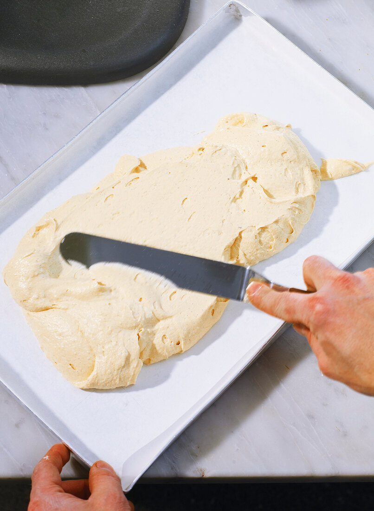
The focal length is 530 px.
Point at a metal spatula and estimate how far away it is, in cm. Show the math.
Position in the image: (168, 265)
Edge pixels: (61, 243), (311, 291)
Apparent span = √((311 - 61)² + (291 - 243)²) = 255 px
Physical span ≈ 25.9 cm
Depth = focal length × physical span / apparent span = 530 × 25.9 / 255 = 53.8 cm
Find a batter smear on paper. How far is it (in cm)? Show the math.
Position in the image: (172, 215)
Edge pixels: (39, 341), (297, 139)
Apparent span = √((297 - 39)² + (341 - 139)²) = 328 px
Physical span ≈ 35.3 cm
Depth = focal length × physical span / apparent span = 530 × 35.3 / 328 = 57.0 cm
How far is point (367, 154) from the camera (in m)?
0.632
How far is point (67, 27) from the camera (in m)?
0.695
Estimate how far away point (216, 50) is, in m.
0.676
